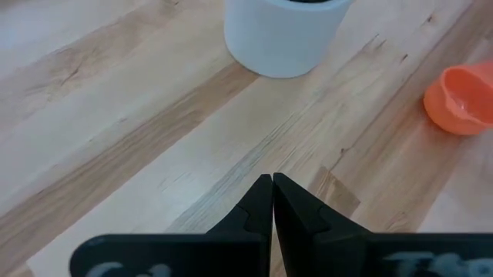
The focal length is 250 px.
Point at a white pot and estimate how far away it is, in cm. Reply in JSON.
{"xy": [280, 31], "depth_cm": 17.7}
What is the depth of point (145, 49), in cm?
21.8
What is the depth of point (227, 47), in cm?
22.7
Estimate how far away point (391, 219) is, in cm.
18.6
